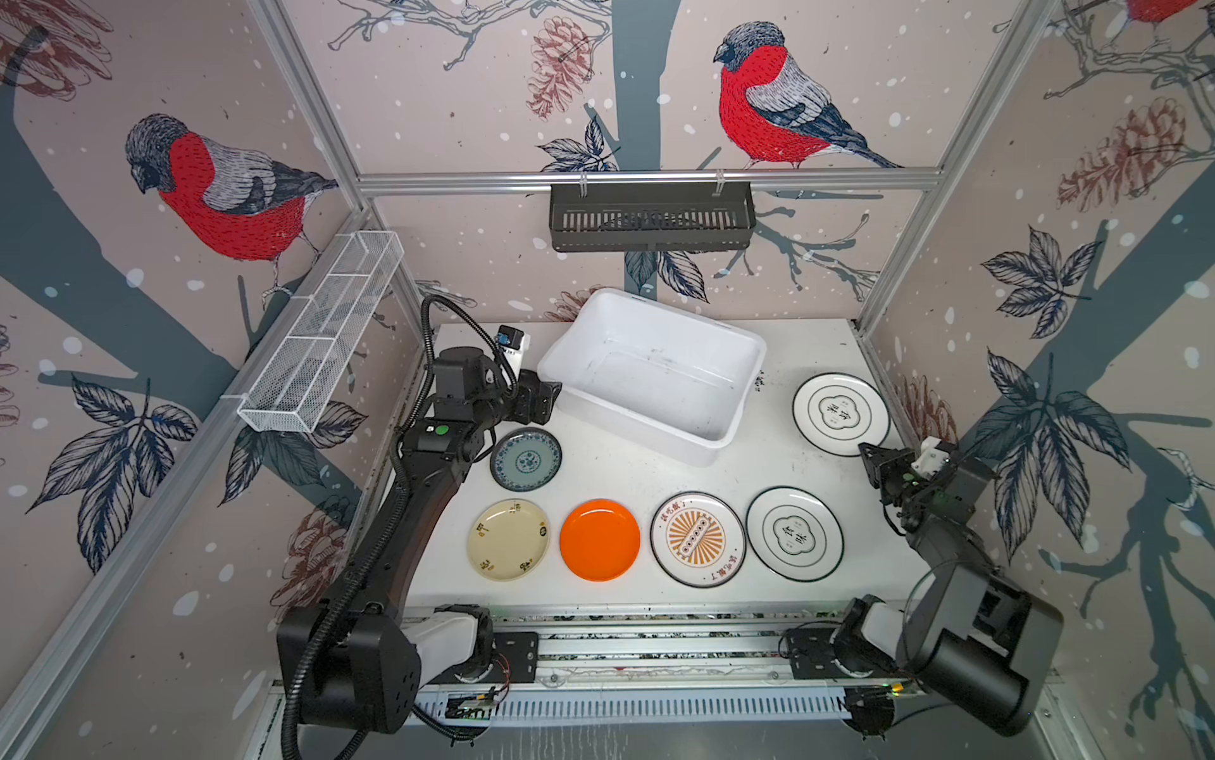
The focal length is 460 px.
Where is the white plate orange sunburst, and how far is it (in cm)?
(697, 538), 86.8 cm
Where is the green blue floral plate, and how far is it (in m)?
(525, 459), 0.985 m
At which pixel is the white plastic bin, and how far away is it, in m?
(670, 378), 1.128 m
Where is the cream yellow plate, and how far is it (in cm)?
(509, 536), 87.6 cm
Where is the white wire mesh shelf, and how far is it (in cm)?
(335, 298), 85.4 cm
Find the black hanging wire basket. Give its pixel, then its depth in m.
(631, 217), 1.071 m
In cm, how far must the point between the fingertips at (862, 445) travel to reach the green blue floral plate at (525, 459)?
67.5
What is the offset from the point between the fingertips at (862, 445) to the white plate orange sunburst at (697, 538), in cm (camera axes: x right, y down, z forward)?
-31.6, 17.4, -0.8
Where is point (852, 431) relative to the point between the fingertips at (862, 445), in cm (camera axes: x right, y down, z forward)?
-1.0, -2.4, 1.8
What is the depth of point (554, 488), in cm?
94.3
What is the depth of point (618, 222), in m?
1.08
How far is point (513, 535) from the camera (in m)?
0.88
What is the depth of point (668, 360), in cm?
115.6
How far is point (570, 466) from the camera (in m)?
0.97
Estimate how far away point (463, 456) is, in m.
0.56
